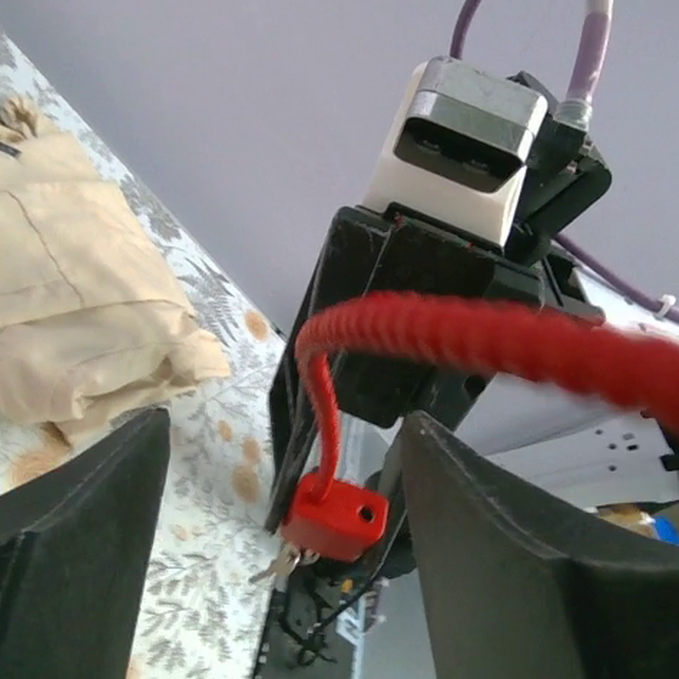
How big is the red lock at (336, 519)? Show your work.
Real size: about 3.4 cm
Edge pixels: (292, 505), (381, 535)
Size in the image = sqrt((381 - 292)^2 + (535 - 505)^2) = 94 px
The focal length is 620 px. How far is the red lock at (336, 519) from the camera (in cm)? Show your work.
Distance from the camera = focal length * real size / size in the image = 620 * 3.4 / 94 = 22.4 cm
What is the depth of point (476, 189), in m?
0.232
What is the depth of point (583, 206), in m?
0.306
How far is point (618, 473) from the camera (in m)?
0.483
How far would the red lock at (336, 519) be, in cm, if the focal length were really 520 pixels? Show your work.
Distance from the camera = focal length * real size / size in the image = 520 * 3.4 / 94 = 18.8 cm
